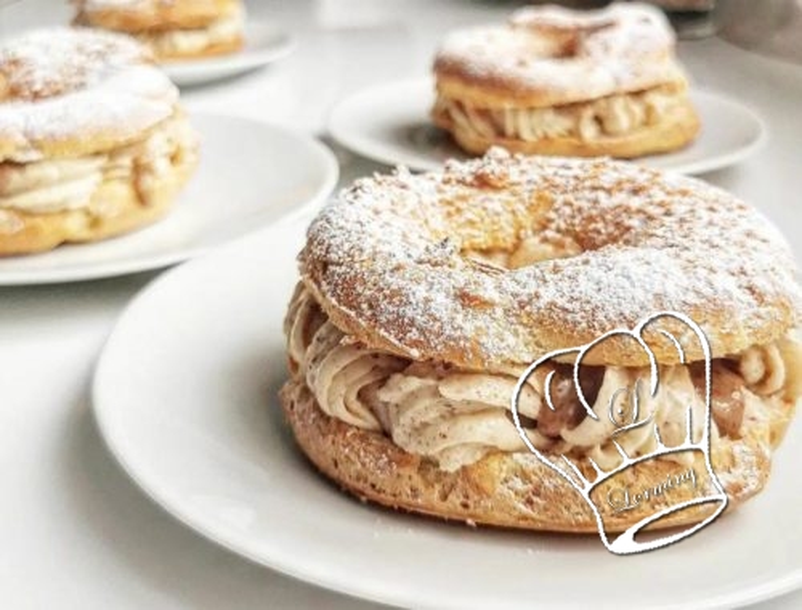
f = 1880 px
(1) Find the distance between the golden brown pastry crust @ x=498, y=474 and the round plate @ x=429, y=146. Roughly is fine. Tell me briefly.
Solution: Going straight from the golden brown pastry crust @ x=498, y=474 to the round plate @ x=429, y=146 covers 0.25 m.
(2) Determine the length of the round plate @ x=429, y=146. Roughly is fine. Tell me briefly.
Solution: In real life, the round plate @ x=429, y=146 is about 0.16 m long.
